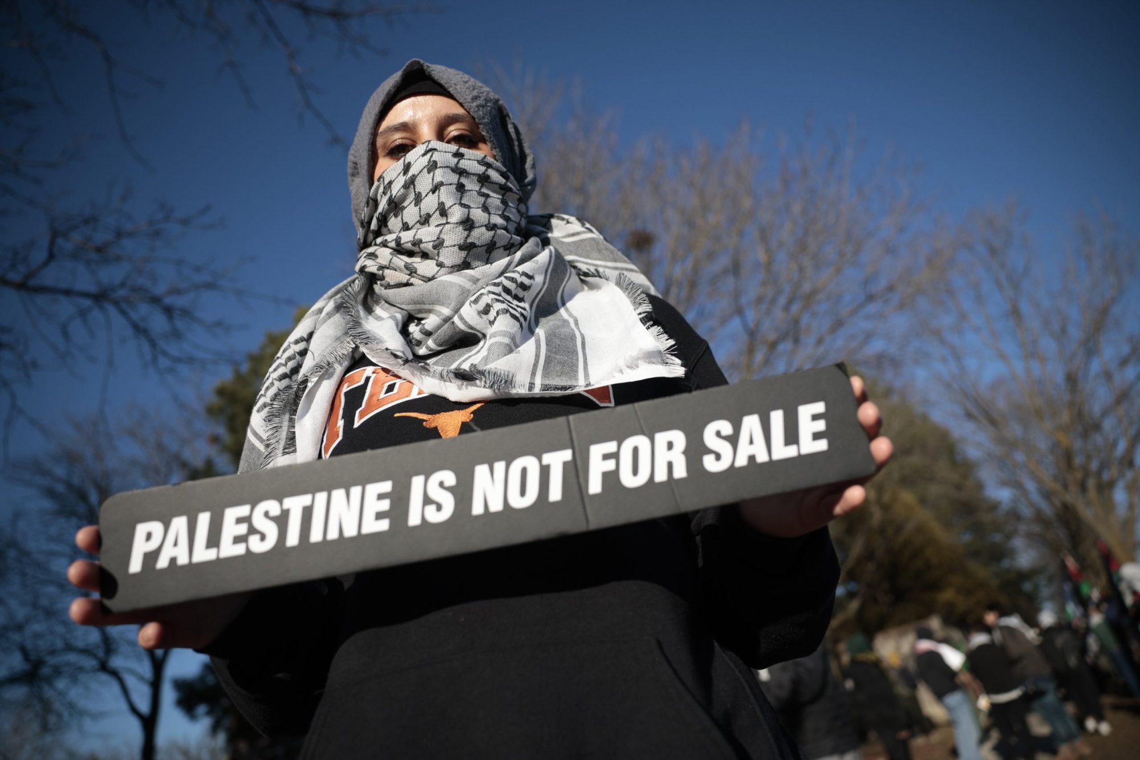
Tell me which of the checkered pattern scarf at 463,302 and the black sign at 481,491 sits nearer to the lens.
The black sign.
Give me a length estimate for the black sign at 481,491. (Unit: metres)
About 0.600 meters.
